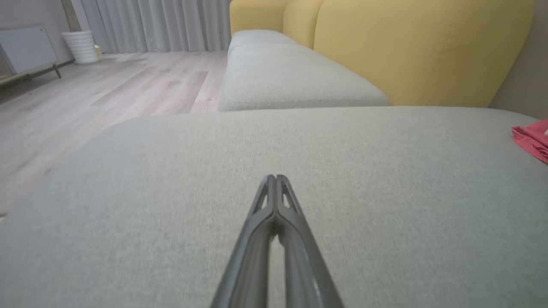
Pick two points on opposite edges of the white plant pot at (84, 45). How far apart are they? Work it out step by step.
Physical span ≈ 28.5 cm
Edges: (70, 49), (94, 43)
Span in the image = √((94 − 70)² + (49 − 43)²) = 25 px
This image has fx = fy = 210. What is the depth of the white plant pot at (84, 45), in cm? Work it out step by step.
Depth = focal length × physical span / span in the image = 210 × 28.5 / 25 = 239.4 cm
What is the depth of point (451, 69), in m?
0.573
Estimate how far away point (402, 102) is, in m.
0.689
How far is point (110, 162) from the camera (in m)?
0.301
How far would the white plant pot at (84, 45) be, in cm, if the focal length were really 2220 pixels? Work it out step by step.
Depth = focal length × physical span / span in the image = 2220 × 28.5 / 25 = 2530.8 cm
